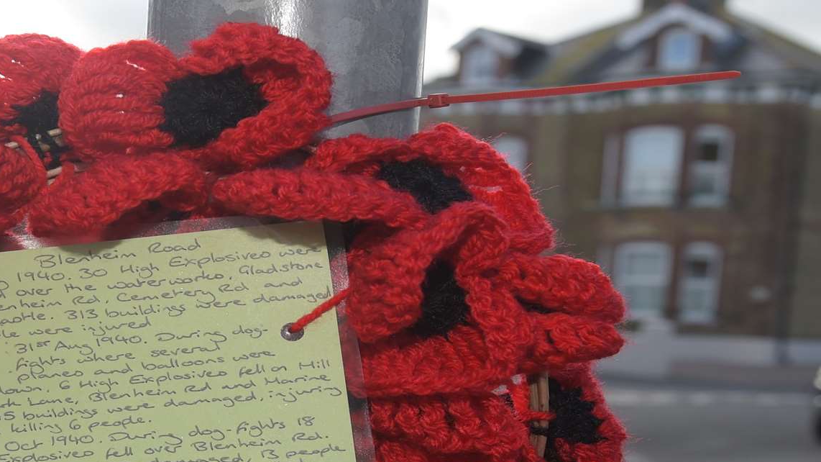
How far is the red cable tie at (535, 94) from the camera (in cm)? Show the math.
Edges: (330, 117), (738, 71)
Physical span ≈ 12.1 cm
Span in pixels = √((738 − 330)² + (117 − 71)²) = 411 px
Focal length ≈ 2040 px
Distance = focal length × physical span ÷ span in pixels = 2040 × 12.1 ÷ 411 = 60.1 cm
